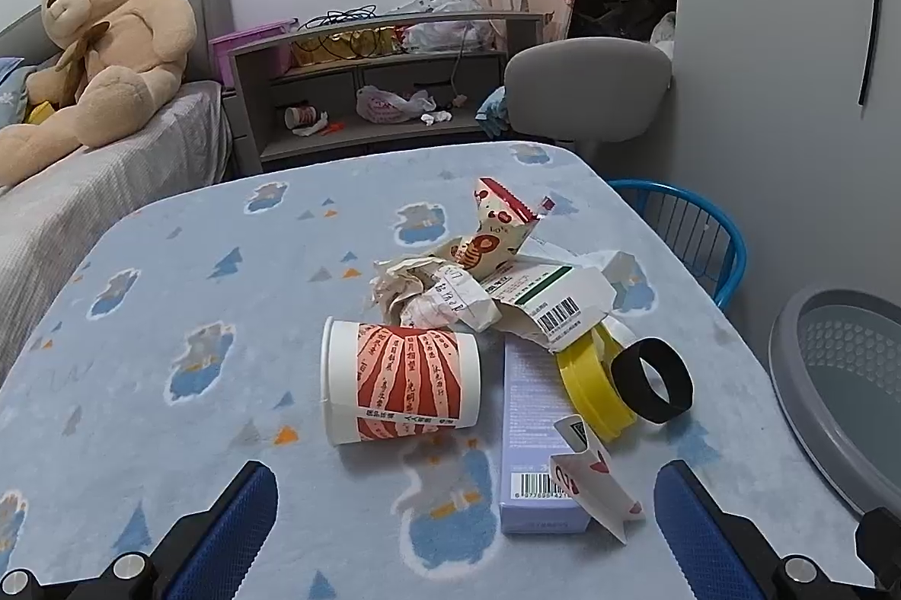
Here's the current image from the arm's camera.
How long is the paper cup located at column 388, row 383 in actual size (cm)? 8.0 cm.
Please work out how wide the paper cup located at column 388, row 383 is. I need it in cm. 5.6 cm wide.
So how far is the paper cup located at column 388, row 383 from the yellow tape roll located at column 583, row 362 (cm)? 9.6 cm or so.
